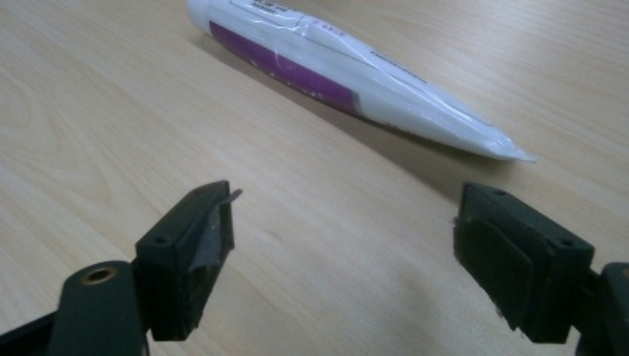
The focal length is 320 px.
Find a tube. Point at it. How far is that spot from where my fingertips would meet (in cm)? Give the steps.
Where the fingertips would meet: at (339, 196), depth ≈ 11.2 cm
Tube: at (333, 70), depth ≈ 15.6 cm
Forward = object depth - fingertip depth = 15.6 - 11.2 = 4.4 cm
Right of the fingertips ≈ 0.0 cm
Down from the fingertips ≈ -5.8 cm
Total distance = sqrt(forward^2 + right^2 + down^2) = sqrt(4.4^2 + 0.0^2 + (-5.8)^2) = 7.3 cm
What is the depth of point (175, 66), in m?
0.20
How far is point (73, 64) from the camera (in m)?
0.20
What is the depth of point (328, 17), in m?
0.21
